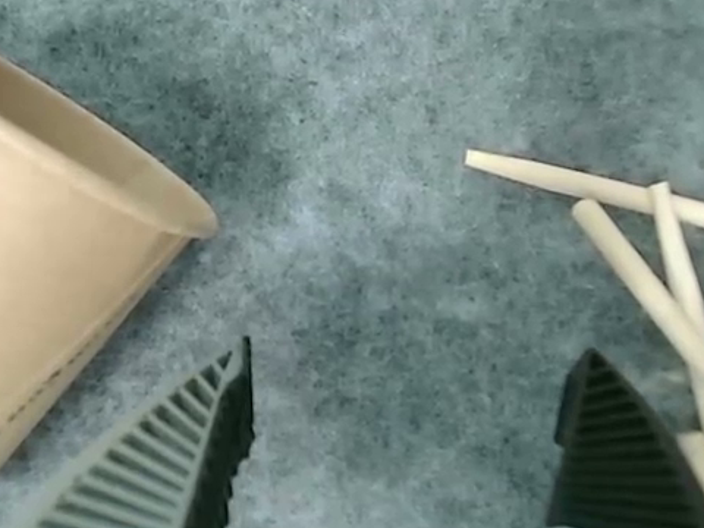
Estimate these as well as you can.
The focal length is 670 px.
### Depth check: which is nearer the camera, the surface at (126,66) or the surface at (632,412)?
It looks like the surface at (632,412) is nearer.

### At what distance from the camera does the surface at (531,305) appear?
153 millimeters or so.

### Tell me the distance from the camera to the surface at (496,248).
I'd estimate 155 millimeters.

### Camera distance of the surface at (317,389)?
Somewhere near 152 millimeters.

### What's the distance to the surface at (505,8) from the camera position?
It's about 165 millimeters away.

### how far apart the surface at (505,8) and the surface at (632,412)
Close to 106 millimeters.

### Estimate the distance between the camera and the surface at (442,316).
About 153 millimeters from the camera.

